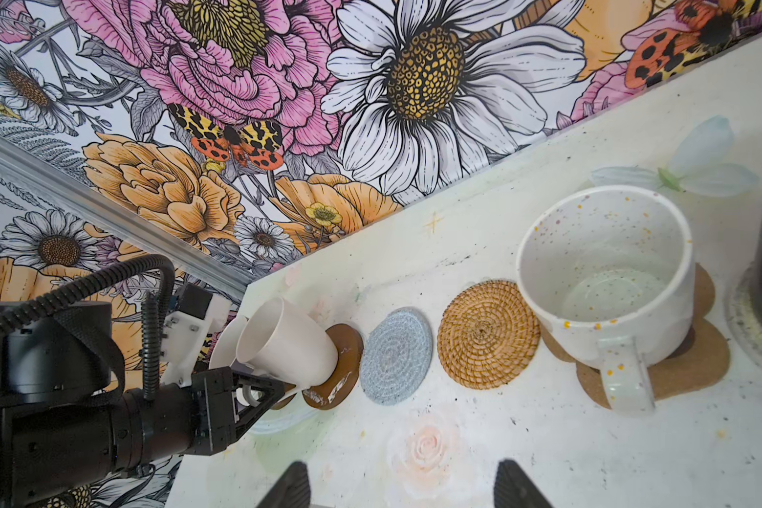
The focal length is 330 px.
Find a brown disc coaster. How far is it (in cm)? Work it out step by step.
Pixel: (490, 329)
Endpoints: (460, 294), (512, 379)
Apparent size = √((512 - 460)² + (379 - 294)²) = 100 px
Physical size ≈ 10.3 cm
Distance = focal length × physical size / apparent size = 330 × 10.3 / 100 = 34.0 cm
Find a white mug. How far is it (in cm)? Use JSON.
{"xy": [285, 345], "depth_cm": 35.8}
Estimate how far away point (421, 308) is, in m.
0.397
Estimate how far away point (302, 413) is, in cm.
44.6
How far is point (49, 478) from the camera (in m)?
0.212
